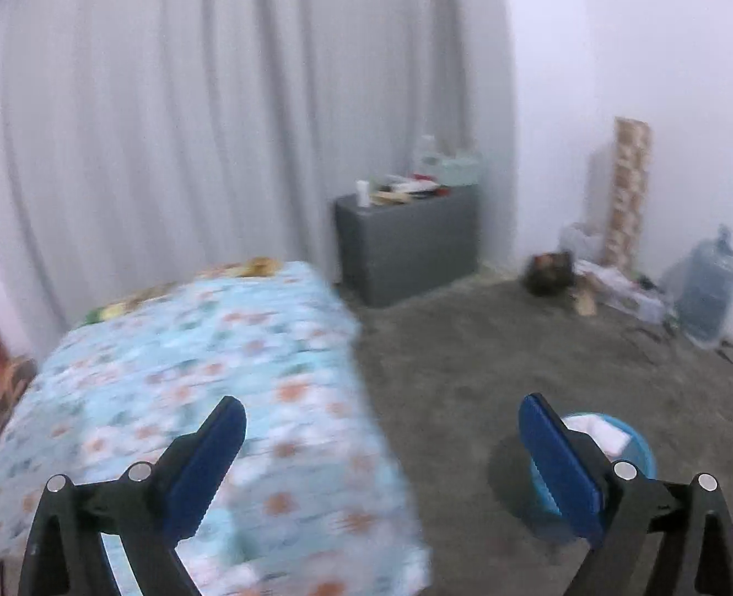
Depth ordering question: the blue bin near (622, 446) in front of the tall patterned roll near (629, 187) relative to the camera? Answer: Yes
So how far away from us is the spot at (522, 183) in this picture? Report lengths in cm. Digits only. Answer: 127.8
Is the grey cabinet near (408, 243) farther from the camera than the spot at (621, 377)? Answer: Yes
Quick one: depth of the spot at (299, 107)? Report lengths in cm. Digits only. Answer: 107.6
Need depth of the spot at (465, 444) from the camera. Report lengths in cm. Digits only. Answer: 76.1
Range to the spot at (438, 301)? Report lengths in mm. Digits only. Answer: 1345
